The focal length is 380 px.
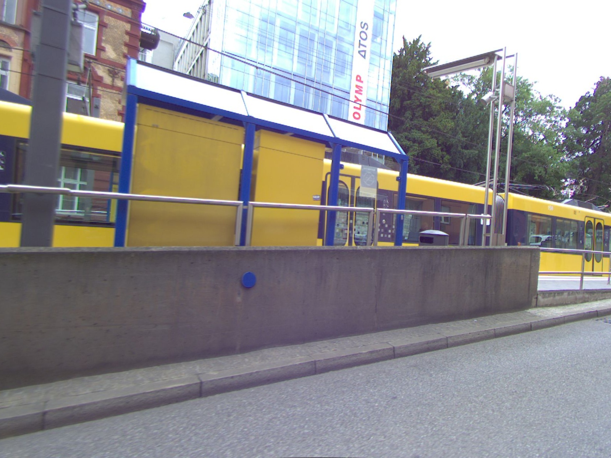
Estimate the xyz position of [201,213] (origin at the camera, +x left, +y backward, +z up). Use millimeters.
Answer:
(1145, -4218, 165)

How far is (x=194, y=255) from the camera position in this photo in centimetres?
384

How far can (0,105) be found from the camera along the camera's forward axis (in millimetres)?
5626

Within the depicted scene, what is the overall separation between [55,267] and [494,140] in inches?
261

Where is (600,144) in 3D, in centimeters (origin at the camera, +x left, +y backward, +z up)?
(-3857, -4771, 1061)

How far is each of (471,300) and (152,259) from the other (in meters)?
4.75

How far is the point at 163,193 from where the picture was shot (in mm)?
3991

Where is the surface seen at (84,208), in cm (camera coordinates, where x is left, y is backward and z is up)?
(352, -615, 31)

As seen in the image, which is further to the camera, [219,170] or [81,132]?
[81,132]

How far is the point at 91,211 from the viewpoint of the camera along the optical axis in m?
6.19

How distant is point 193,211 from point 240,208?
53 centimetres

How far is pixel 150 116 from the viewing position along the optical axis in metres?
3.92

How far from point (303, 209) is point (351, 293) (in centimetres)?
120

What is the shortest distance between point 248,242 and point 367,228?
1686mm

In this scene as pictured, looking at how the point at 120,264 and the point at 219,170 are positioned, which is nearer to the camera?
the point at 120,264

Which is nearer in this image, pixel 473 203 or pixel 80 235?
pixel 80 235

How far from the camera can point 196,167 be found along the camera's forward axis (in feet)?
13.6

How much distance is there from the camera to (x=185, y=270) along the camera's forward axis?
3752 mm

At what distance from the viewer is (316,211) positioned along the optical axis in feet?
15.9

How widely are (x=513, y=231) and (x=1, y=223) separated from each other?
12427 millimetres

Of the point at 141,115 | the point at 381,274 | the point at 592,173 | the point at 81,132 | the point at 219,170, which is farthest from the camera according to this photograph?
the point at 592,173

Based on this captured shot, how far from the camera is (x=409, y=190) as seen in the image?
9.34 metres

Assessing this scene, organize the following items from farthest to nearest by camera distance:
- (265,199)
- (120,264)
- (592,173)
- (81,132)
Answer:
(592,173), (81,132), (265,199), (120,264)
